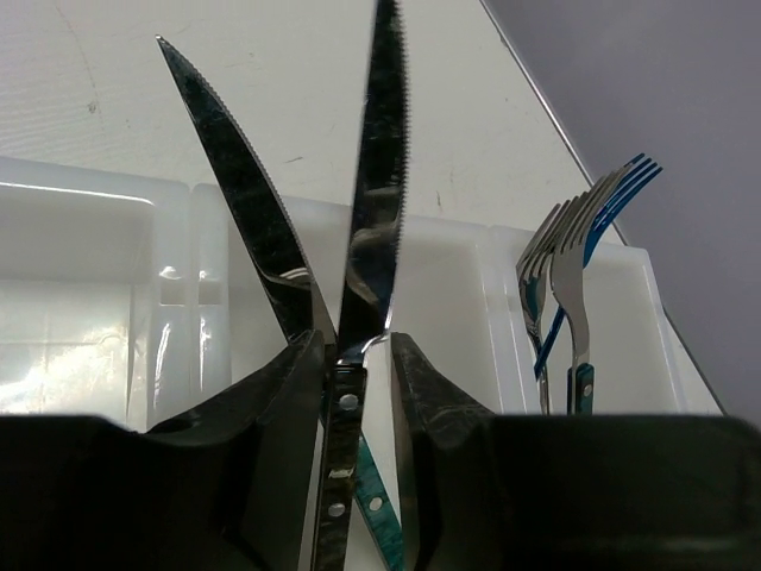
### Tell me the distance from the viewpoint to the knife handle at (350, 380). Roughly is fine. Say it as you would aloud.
fourteen centimetres

